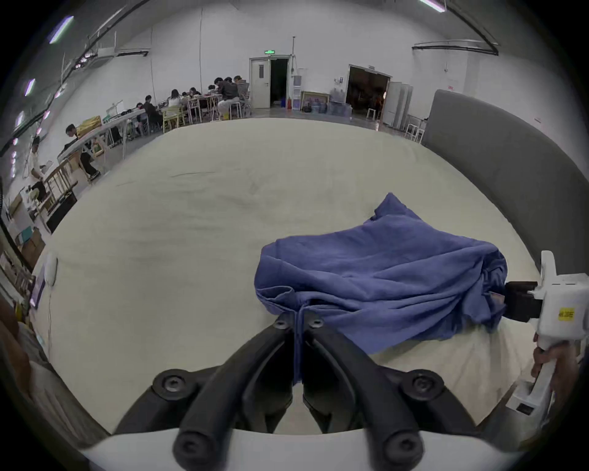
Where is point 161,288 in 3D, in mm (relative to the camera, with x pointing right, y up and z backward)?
(-177, -70, -181)

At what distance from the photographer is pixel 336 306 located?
162 mm

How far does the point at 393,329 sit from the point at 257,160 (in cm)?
48.2

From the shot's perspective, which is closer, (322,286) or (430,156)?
(322,286)

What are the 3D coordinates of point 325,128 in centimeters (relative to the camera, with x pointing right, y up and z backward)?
(16.9, 60.6, -85.1)

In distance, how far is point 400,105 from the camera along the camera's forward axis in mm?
4093

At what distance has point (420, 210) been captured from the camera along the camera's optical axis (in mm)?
335

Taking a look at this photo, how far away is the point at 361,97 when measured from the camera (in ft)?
17.051

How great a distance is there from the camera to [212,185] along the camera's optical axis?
35.6cm

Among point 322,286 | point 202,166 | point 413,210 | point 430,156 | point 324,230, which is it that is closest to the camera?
point 322,286

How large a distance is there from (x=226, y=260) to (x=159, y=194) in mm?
289

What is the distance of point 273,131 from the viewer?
0.719m

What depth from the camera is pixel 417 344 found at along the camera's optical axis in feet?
0.478

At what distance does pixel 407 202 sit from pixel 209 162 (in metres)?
0.548

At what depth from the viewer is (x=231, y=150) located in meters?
0.517

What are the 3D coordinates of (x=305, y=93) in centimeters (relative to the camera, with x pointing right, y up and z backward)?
(35.0, 484.8, -464.2)

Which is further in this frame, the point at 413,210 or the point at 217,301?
the point at 413,210

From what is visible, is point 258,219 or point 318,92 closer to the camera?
point 258,219

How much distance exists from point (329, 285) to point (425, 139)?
4.931ft

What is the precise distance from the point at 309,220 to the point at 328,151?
375 mm

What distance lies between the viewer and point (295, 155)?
0.489m

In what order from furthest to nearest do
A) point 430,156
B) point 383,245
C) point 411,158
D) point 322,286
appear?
1. point 430,156
2. point 411,158
3. point 383,245
4. point 322,286
